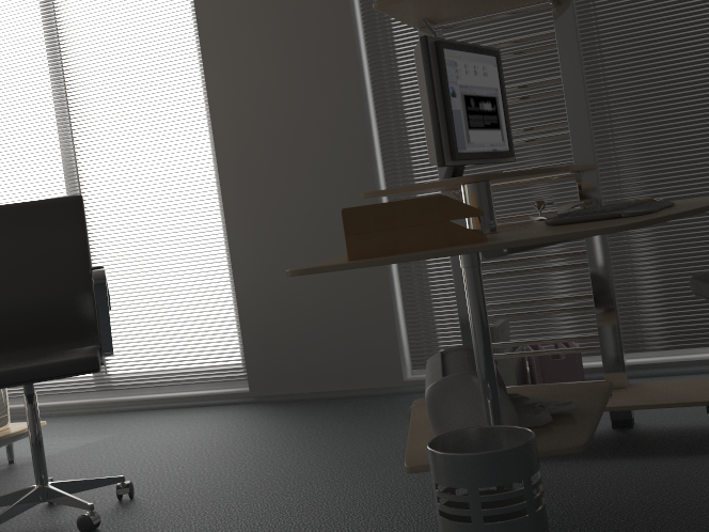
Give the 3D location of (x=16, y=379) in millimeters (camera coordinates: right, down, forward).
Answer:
(-974, 328, 2716)

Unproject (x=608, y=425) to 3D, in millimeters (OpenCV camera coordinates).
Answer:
(865, 544, 3292)

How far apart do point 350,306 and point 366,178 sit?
600 mm

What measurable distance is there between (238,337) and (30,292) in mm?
1656

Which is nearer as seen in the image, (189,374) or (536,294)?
(536,294)

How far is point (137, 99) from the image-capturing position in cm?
496

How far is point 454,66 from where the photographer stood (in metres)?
2.77

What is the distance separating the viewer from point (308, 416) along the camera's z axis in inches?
164

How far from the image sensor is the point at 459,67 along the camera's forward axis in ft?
9.18

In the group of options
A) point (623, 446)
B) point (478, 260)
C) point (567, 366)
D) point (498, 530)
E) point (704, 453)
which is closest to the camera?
point (498, 530)

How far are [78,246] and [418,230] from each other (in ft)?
5.30

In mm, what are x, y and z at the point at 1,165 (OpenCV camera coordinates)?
(-2005, -573, 5300)

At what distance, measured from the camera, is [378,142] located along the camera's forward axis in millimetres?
4457

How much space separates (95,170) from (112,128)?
25 cm

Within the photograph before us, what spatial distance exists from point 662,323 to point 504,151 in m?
1.45

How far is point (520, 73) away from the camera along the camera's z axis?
4.14 metres

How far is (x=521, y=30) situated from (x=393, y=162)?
0.82m

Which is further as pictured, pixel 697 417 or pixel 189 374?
pixel 189 374

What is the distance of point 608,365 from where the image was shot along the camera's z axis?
10.6 ft

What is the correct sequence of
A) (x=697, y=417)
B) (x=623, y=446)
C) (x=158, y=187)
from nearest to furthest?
(x=623, y=446), (x=697, y=417), (x=158, y=187)

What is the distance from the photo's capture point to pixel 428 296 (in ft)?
14.4

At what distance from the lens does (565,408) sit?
2310 millimetres

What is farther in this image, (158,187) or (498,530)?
(158,187)
